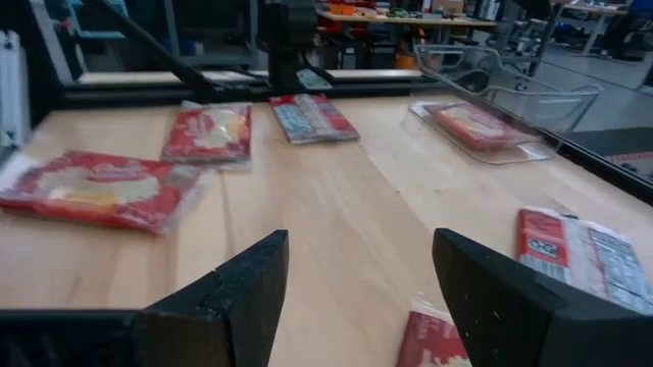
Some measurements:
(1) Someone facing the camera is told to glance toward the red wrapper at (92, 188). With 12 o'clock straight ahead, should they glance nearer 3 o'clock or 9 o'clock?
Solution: 3 o'clock
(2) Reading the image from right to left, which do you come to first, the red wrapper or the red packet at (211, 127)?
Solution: the red packet
